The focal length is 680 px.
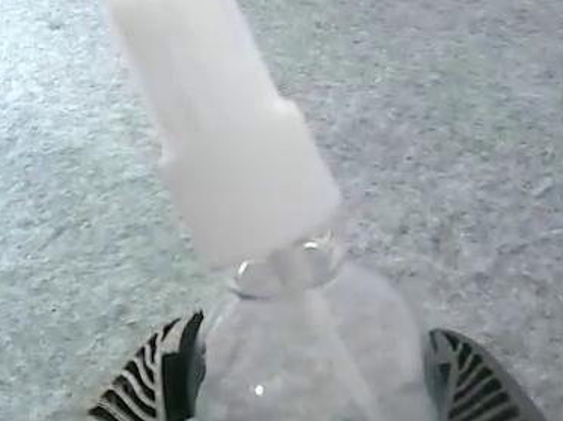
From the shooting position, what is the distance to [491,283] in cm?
31.8

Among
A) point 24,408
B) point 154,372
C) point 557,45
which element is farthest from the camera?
point 557,45

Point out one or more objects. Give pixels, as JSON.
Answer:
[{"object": "capped bottle", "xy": [283, 280]}]

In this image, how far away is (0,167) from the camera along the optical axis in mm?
429

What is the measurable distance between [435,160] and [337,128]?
0.226ft

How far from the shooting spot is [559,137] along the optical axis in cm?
38.5

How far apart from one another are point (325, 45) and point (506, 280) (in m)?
0.245

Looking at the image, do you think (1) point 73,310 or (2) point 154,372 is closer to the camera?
(2) point 154,372

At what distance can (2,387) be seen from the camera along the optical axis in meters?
0.316

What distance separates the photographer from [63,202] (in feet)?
1.295

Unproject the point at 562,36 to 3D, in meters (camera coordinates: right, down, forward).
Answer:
(0.189, -0.117, 0.449)

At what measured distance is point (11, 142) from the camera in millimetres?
447

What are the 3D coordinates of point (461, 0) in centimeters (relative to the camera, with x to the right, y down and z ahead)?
(13.4, -15.7, 50.1)

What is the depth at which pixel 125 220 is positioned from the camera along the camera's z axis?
0.375 metres

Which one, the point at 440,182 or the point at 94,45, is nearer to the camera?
the point at 440,182

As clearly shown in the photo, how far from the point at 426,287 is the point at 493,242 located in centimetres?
4.2

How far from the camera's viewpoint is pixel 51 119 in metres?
0.456

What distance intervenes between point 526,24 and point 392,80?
0.349 feet
